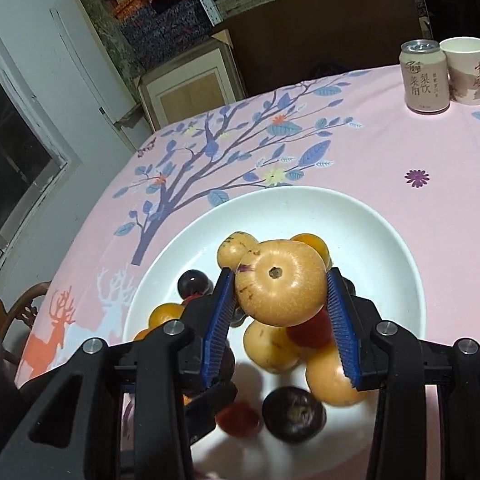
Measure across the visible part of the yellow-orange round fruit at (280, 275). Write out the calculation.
True span ≈ 3.8 cm
Edges: (280, 239), (280, 326)
Span in the image = 326 - 239 = 87 px
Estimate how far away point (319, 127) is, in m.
0.392
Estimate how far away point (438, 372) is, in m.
0.063
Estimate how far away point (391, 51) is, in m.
0.977
